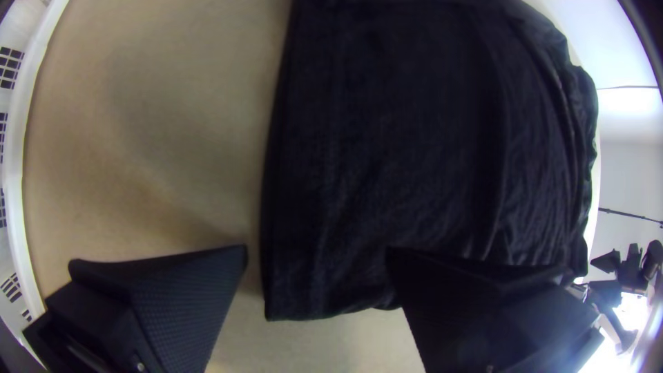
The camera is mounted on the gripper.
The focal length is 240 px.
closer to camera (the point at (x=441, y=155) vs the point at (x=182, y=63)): The point at (x=182, y=63)
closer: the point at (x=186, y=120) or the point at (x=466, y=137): The point at (x=186, y=120)
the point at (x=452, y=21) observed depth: 13 cm
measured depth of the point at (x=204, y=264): 7 cm
